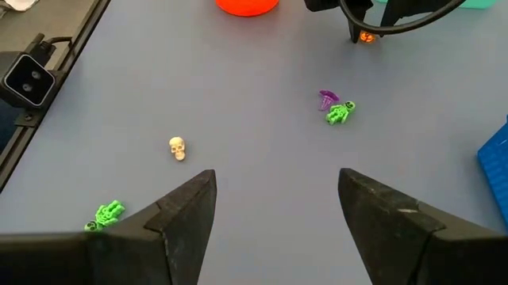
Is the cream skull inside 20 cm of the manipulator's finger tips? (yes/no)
yes
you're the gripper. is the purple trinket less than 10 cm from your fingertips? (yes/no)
no
